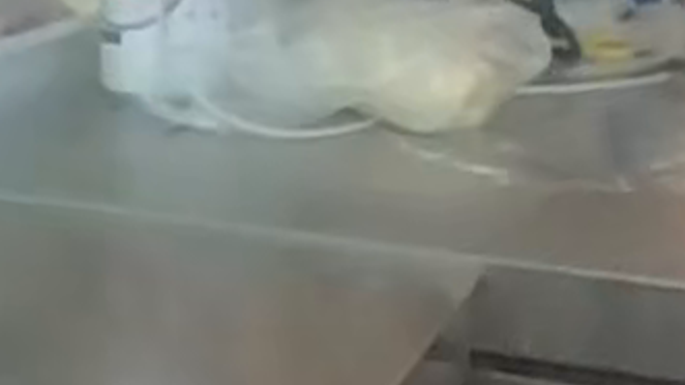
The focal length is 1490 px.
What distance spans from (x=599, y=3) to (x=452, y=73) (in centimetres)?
25.8

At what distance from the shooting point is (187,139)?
742 mm

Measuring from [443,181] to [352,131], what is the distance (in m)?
0.072

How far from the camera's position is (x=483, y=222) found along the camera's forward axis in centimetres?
69.2

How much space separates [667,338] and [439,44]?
0.229 meters

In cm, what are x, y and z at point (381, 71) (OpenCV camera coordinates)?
(2.0, -6.1, 76.0)

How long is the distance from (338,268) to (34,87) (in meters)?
0.252

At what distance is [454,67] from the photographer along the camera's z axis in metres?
0.755

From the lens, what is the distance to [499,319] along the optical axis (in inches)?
23.52

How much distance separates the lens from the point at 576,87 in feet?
2.838

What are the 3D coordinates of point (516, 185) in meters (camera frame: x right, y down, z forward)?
(0.079, -0.003, 0.690)

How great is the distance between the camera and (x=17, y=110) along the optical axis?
77.0cm

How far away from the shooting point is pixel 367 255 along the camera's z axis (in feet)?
2.012

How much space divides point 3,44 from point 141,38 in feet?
0.256

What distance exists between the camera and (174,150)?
736mm

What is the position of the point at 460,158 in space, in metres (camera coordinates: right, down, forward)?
(0.056, -0.016, 0.713)

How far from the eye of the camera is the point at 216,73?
30.19 inches
